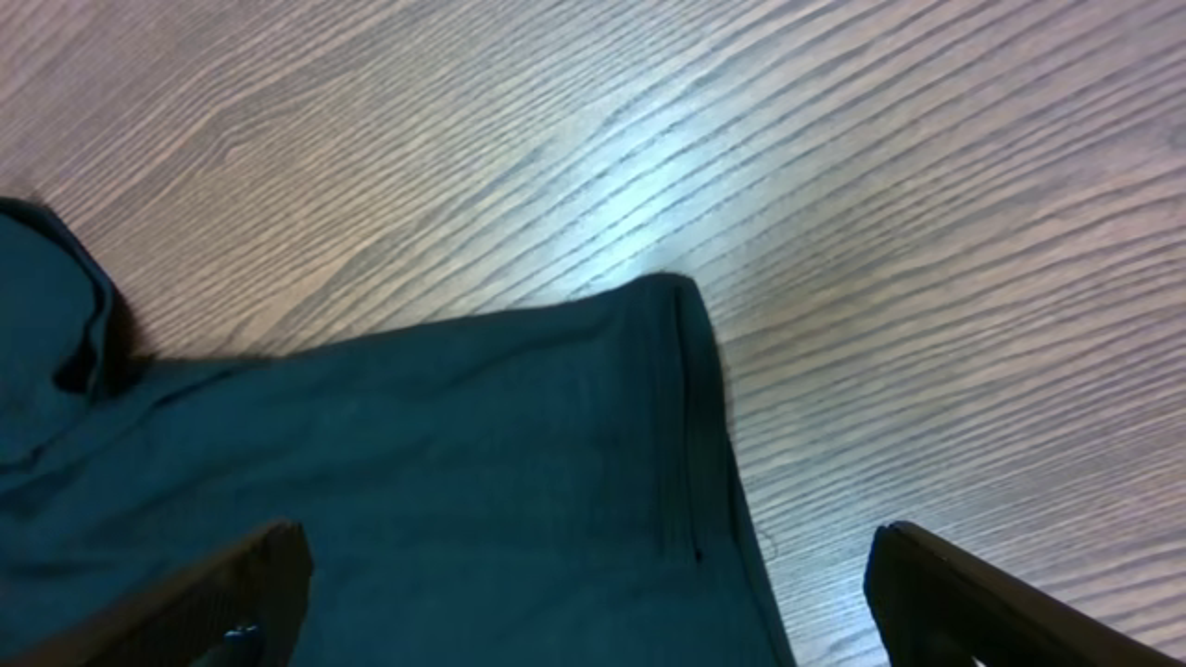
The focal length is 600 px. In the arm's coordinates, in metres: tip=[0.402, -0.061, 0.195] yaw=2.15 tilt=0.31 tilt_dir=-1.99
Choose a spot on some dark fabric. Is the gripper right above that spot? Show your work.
Dark fabric: at (492, 454)
Spot straight below the gripper: (661, 336)
Gap right in the image: about -0.087 m
Gap up in the image: about -0.066 m
Image right, in the arm's axes = (cos(yaw), sin(yaw)) = (cos(2.15), sin(2.15)) = (-0.547, 0.837)
Image up, in the arm's axes = (-sin(yaw), cos(yaw)) = (-0.837, -0.547)
Move = gap right * image right + gap up * image up = -0.087 * (-0.547, 0.837) + (-0.066) * (-0.837, -0.547) = (0.103, -0.037) m
Target = tip + move = (0.402, -0.061) + (0.103, -0.037) = (0.505, -0.098) m
Length of the move = sqrt(0.103^2 + (-0.037)^2) = 0.109 m
Lined up (within 0.02 m)? 0.109 >= 0.02, so no
